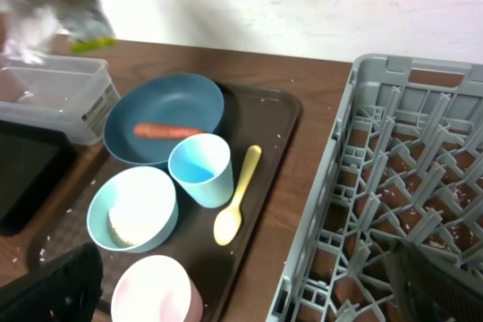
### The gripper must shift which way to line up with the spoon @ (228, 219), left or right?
My answer: left.

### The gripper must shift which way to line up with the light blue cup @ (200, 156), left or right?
My answer: left.

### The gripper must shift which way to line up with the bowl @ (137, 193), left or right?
My answer: left.

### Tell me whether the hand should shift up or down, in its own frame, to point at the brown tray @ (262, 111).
For pointing at the brown tray @ (262, 111), the required vertical shift in the end effector's frame is down.

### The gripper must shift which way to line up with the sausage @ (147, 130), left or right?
My answer: left.

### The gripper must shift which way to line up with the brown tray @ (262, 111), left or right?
My answer: right.

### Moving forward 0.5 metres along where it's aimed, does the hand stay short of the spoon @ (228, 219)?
no

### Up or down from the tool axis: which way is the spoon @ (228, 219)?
To aim directly at the spoon @ (228, 219), the end effector must shift, in its own frame, down.

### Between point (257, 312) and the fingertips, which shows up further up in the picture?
In the picture, the fingertips appear further up.

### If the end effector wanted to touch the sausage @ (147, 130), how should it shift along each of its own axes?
In the end effector's own frame, reaching the sausage @ (147, 130) takes a move of 0.159 metres to the left, 0.088 metres down and 0.397 metres forward.

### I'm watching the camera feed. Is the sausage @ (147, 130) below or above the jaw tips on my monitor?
In the shot, the sausage @ (147, 130) is above the jaw tips.

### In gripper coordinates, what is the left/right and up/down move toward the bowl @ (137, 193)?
Aligning the claw with the bowl @ (137, 193) in the tool frame takes 0.147 metres to the left and 0.146 metres down.

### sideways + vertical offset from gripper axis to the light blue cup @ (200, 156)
Move the gripper 0.053 metres to the left and 0.088 metres down.

